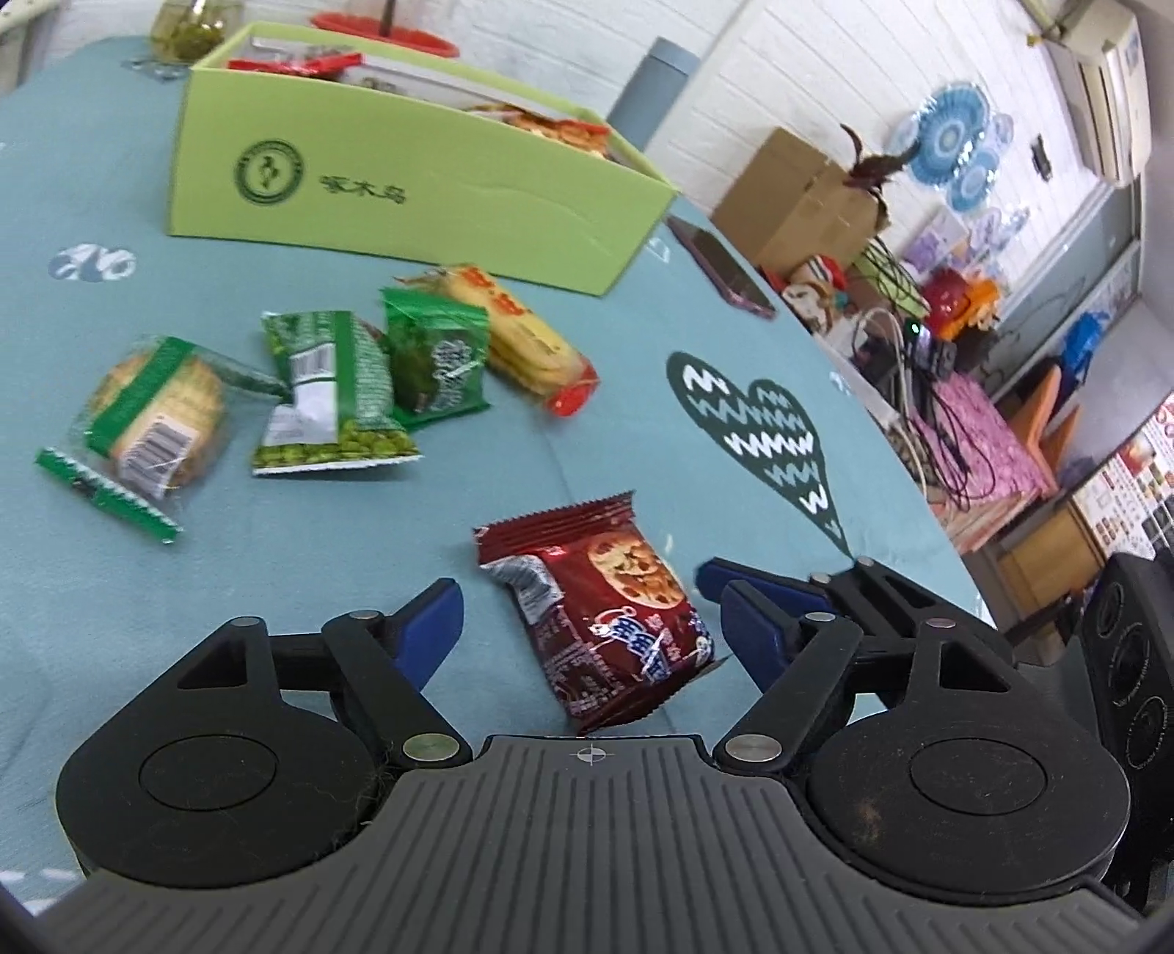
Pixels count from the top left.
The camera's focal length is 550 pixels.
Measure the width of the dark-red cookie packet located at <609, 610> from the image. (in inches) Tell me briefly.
In reality, the dark-red cookie packet located at <609, 610> is 2.0 in wide.
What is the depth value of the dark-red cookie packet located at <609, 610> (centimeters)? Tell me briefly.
In camera coordinates, the dark-red cookie packet located at <609, 610> has a depth of 15.9 cm.
